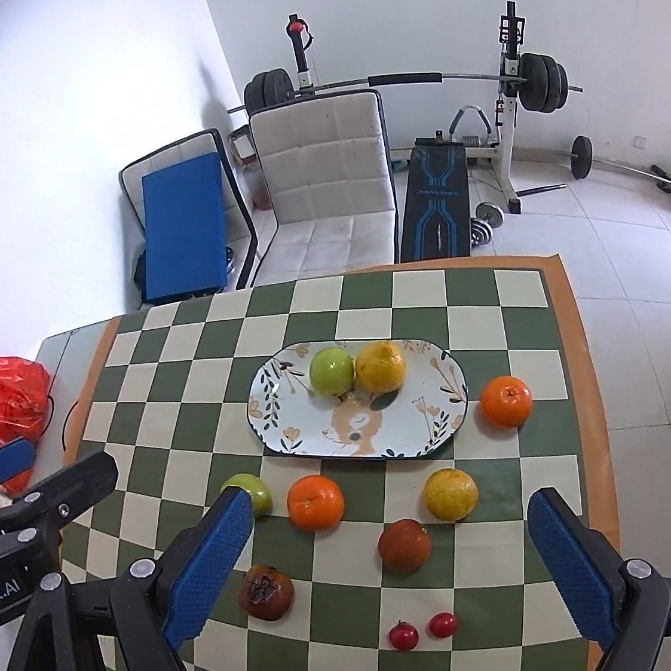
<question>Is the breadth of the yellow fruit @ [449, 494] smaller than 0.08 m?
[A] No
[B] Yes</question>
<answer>[B]</answer>
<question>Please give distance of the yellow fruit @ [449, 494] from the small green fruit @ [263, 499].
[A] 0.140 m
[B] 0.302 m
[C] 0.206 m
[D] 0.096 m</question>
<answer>[C]</answer>
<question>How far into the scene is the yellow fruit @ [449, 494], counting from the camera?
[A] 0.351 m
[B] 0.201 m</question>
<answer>[A]</answer>
